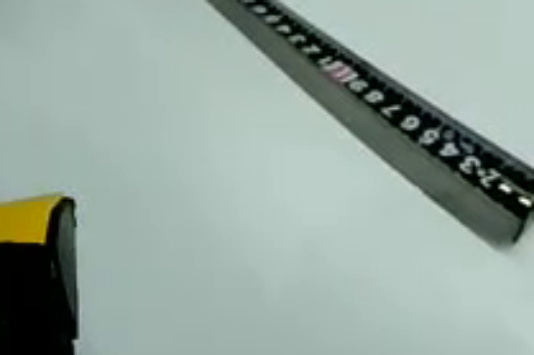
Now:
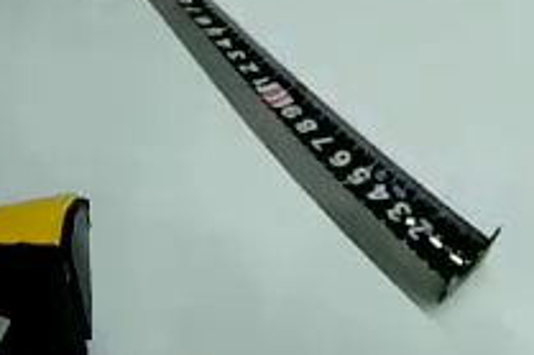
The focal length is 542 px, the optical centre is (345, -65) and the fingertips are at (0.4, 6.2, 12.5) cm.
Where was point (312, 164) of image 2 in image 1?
[387, 132]
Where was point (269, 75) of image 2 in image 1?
[331, 54]
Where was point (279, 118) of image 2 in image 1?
[349, 94]
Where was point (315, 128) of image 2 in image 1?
[383, 98]
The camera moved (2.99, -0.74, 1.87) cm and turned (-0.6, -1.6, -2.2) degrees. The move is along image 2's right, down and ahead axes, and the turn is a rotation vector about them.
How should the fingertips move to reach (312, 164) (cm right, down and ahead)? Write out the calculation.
Same point in image 1: (387, 132)
Lens distortion: significant, but it mostly cancels in the depth
Without the rotation = (387, 132) rotated by (0.6, 1.6, 2.2) degrees = (395, 128)
Disparity in x = 395 - 312 = 83 px
Pixels from centre = 395 - 345 = 50 px
Depth = (focal length × move right - pixels from centre × move ahead) / disparity = (542 × 2.99 - 50 × 1.87) / 83 = (1620.58 - 93.5) / 83 = 1527.08 / 83 = 18.4 cm
Right of the camera ≈ -1.2 cm
Down from the camera ≈ 8.3 cm
From the fingertips = (right, down, depth) - fingertips = (-1.2, 8.3, 18.4) - (0.4, 6.2, 12.5) = (-1.6, 2.1, 5.9) cm
Between the fingers? no
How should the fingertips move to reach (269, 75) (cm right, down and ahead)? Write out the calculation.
Same point in image 1: (331, 54)
Lens distortion: small
Without the rotation = (331, 54) rotated by (0.6, 1.6, 2.2) degrees = (342, 48)
Disparity in x = 342 - 269 = 73 px
Pixels from centre = 342 - 345 = -3 px
Depth = (focal length × move right - pixels from centre × move ahead) / disparity = (542 × 2.99 - (-3) × 1.87) / 73 = (1620.58 - (-5.61)) / 73 = 1626.19 / 73 = 22.3 cm
Right of the camera ≈ -3.2 cm
Down from the camera ≈ 5.9 cm
From the fingertips = (right, down, depth) - fingertips = (-3.2, 5.9, 22.3) - (0.4, 6.2, 12.5) = (-3.6, -0.3, 9.8) cm
Between the fingers? no
